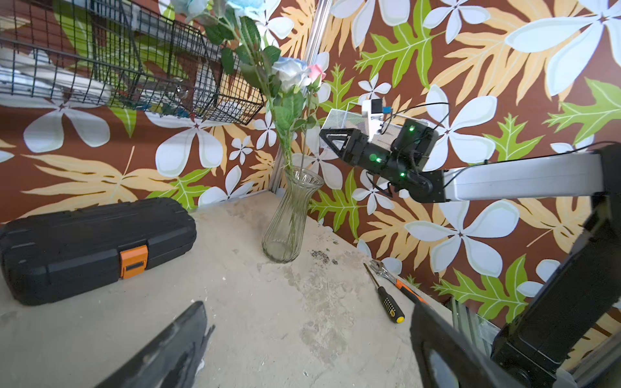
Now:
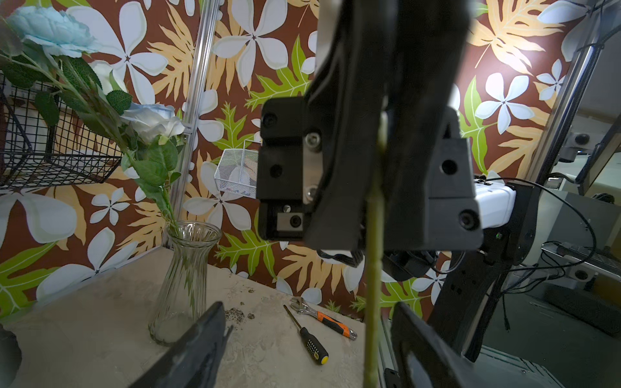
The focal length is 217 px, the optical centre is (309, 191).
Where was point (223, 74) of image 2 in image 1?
[337, 36]
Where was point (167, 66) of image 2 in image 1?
[292, 29]
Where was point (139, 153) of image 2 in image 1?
[277, 100]
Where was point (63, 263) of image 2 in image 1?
[212, 184]
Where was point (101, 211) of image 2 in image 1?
[236, 151]
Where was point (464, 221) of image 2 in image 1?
moved
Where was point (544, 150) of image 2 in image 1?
out of view
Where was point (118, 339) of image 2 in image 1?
[243, 244]
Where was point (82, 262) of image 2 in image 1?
[222, 187]
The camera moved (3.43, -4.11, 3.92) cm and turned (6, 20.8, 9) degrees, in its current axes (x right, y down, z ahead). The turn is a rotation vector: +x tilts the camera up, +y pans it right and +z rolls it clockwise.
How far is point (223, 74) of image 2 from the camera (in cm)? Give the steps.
Same point in image 1: (337, 36)
Lens distortion: small, but non-square pixels can throw off triangulation
Depth ≈ 70.6 cm
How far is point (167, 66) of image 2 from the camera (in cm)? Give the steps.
Same point in image 1: (292, 29)
Lens distortion: small, but non-square pixels can throw off triangulation
Depth ≈ 59.7 cm
